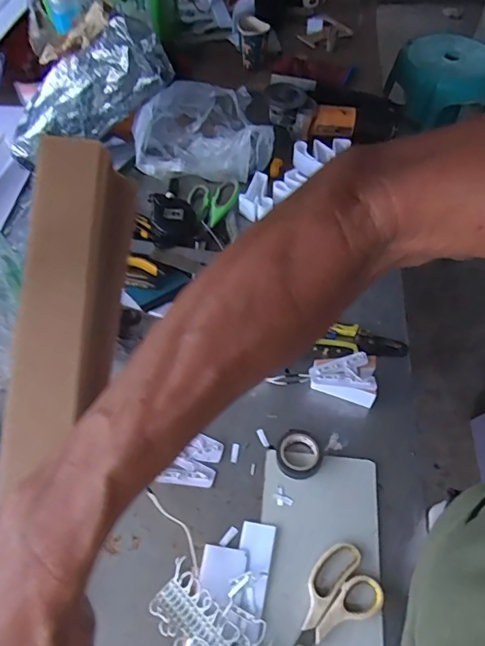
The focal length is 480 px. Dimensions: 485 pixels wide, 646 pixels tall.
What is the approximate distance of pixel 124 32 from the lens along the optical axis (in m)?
0.797

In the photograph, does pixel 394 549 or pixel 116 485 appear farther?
pixel 394 549

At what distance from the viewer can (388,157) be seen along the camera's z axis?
0.792ft

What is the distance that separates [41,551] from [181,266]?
2.014 feet

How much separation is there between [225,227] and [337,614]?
2.038ft

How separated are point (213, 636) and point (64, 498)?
374mm

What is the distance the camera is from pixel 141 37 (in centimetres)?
88.4

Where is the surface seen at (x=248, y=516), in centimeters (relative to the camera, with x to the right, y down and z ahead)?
(0.8, 24.0, 59.1)

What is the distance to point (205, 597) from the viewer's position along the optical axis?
20.51 inches

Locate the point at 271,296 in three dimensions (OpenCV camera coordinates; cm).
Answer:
(1.4, -1.3, 23.3)

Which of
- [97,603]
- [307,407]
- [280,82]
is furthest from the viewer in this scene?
[280,82]

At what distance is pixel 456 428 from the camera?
1.418 metres

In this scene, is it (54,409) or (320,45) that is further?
(320,45)

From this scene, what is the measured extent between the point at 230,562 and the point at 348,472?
7.14 inches

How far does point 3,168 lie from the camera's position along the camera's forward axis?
0.936m

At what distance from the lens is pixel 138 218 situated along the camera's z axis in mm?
855

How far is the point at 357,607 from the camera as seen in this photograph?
519 mm

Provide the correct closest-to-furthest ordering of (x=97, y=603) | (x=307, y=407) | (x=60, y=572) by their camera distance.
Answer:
(x=60, y=572) < (x=97, y=603) < (x=307, y=407)

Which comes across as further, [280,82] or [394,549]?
[280,82]

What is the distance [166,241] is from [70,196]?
1.698 ft

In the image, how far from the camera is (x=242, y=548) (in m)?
0.558

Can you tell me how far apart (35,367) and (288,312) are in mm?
157

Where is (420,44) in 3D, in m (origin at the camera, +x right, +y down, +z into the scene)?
(0.490, -0.768, 1.334)
